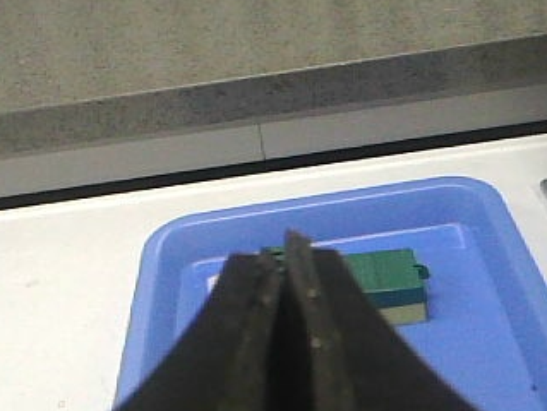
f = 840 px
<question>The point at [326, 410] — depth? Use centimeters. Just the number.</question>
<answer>8.1</answer>
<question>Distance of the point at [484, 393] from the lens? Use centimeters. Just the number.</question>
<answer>49.7</answer>
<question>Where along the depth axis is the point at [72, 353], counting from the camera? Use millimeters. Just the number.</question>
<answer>591</answer>
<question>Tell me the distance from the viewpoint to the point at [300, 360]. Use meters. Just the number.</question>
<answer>0.101</answer>
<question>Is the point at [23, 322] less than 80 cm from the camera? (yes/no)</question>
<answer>Yes</answer>
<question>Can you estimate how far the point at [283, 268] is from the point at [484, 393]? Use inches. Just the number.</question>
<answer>16.1</answer>
